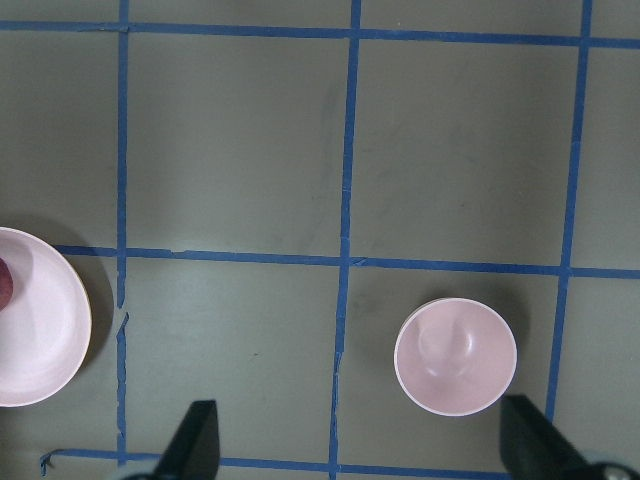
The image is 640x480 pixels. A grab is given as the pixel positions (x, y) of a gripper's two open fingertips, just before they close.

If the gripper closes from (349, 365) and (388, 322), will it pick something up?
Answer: No

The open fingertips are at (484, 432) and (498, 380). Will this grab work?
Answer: No

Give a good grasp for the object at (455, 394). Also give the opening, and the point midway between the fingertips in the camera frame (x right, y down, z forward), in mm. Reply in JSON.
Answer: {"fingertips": [[462, 359], [503, 393]], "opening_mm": 59, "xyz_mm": [172, 144, 495]}

